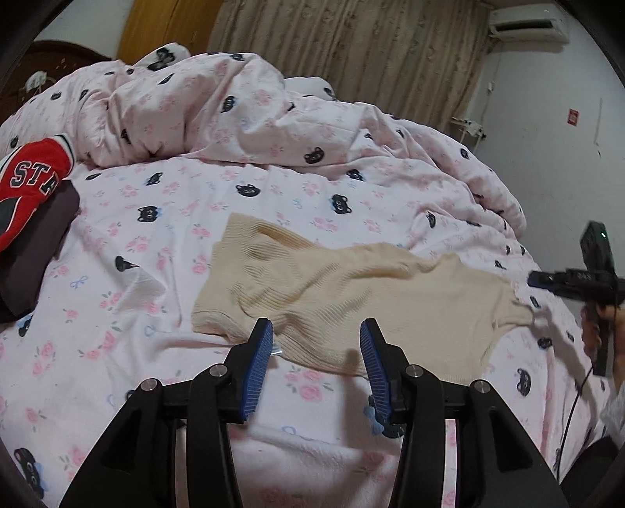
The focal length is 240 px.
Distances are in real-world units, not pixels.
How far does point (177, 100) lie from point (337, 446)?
443mm

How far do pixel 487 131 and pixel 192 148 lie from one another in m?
2.174

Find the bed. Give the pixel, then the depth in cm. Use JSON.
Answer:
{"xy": [156, 219], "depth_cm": 21.5}

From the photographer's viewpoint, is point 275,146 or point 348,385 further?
point 275,146

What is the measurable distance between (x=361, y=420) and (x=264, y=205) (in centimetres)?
24.2

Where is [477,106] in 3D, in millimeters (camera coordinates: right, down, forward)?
(1492, -1420, 1425)

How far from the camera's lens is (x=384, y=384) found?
2.87 inches

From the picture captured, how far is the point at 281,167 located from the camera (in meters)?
0.347

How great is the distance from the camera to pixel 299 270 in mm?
189

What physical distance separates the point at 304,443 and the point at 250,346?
0.055 meters

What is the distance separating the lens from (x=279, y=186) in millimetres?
306

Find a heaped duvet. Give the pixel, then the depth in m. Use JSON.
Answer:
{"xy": [203, 106], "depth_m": 0.297}

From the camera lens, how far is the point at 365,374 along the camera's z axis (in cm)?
13.4

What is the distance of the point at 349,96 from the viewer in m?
1.582

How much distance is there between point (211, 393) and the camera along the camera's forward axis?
6.4 cm

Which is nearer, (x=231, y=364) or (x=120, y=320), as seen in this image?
(x=231, y=364)

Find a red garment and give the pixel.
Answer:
(27, 188)

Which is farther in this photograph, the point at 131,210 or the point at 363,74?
the point at 363,74

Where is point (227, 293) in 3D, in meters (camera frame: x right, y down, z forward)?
(-0.055, 0.019, 0.147)

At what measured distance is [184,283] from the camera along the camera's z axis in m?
0.161
